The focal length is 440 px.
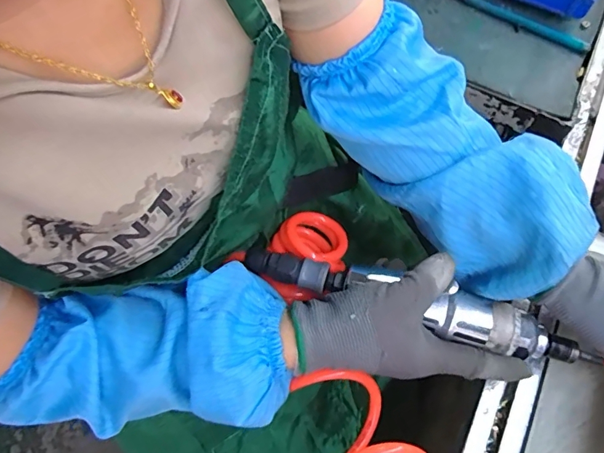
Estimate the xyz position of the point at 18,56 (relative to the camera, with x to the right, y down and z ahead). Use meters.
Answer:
(-0.111, -0.067, 0.184)

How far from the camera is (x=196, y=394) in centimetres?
27.6

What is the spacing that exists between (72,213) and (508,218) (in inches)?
10.30

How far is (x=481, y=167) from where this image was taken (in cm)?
29.2

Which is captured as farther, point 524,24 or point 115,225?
point 524,24

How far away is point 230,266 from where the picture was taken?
11.99 inches

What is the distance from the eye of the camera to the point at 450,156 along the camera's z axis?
29.9cm

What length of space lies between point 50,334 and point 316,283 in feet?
0.568

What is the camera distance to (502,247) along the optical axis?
30.8 centimetres

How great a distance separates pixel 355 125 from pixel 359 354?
155 millimetres

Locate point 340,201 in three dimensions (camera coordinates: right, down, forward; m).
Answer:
(0.035, -0.023, 0.402)

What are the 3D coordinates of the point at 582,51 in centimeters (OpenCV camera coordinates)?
(30.1, -18.8, 45.5)

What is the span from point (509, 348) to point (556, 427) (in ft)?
0.275

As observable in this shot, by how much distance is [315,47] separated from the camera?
0.929 ft

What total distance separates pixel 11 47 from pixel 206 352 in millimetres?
179

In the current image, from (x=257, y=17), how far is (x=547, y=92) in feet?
1.130

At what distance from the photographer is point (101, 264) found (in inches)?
9.82

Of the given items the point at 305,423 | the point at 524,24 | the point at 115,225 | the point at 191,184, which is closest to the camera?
the point at 115,225

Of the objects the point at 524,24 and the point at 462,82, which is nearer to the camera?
the point at 462,82

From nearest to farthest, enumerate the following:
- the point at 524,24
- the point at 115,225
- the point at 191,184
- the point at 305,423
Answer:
the point at 115,225
the point at 191,184
the point at 305,423
the point at 524,24

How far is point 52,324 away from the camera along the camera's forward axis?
288mm

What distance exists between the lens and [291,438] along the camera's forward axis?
0.409m

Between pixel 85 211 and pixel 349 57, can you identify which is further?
pixel 349 57
